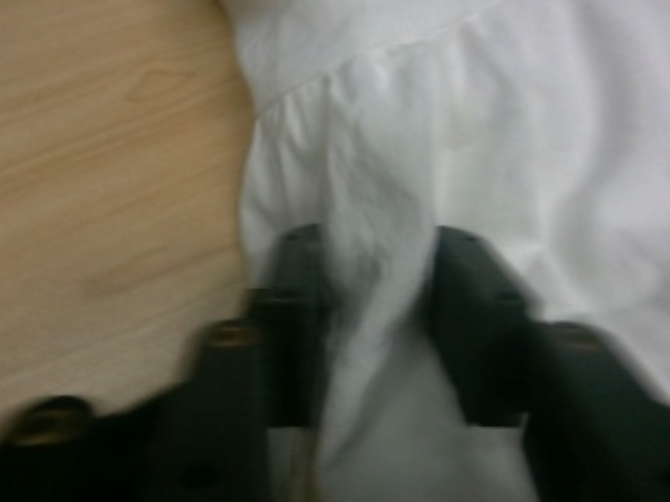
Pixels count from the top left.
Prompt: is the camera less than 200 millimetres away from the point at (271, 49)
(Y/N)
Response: Y

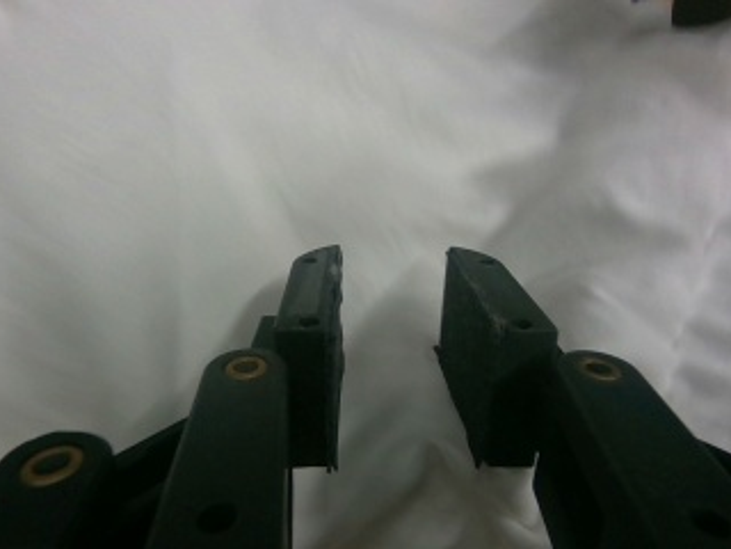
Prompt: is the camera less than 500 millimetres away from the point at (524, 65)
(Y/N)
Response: Y

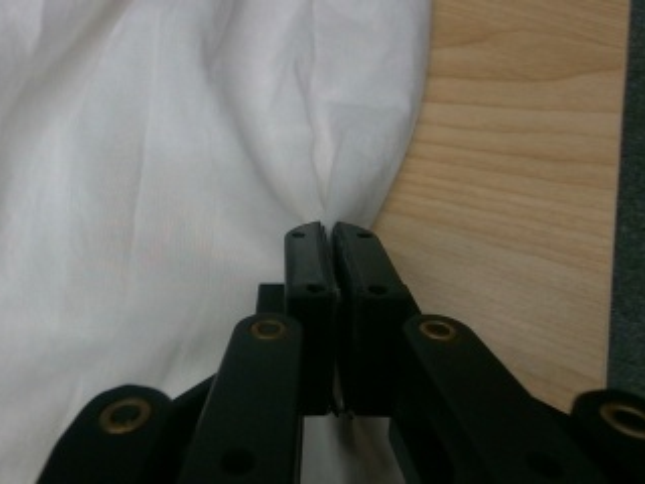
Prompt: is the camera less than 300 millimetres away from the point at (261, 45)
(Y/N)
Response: Y

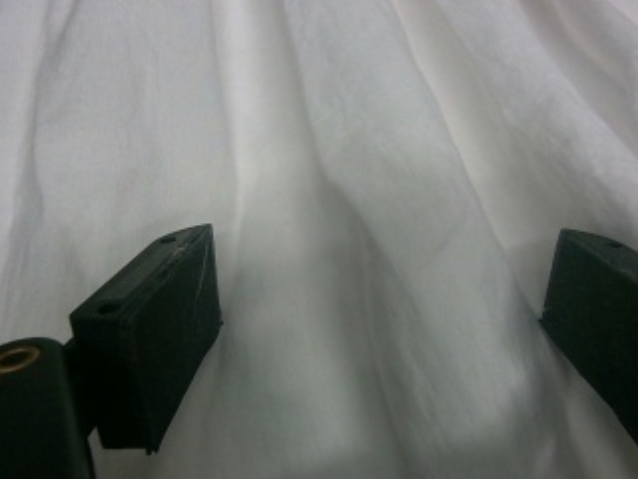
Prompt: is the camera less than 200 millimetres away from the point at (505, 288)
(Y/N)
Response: Y

